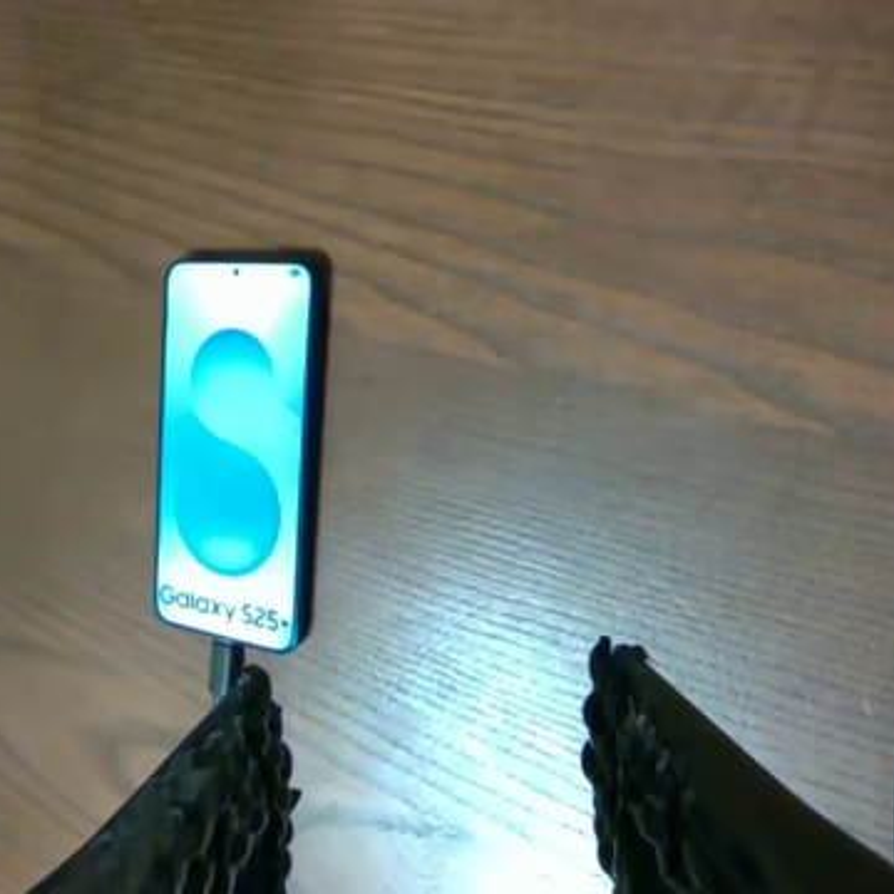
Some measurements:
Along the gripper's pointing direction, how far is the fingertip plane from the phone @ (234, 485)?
22.1 centimetres.
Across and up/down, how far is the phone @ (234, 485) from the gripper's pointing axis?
7.3 centimetres to the left, 8.2 centimetres down.
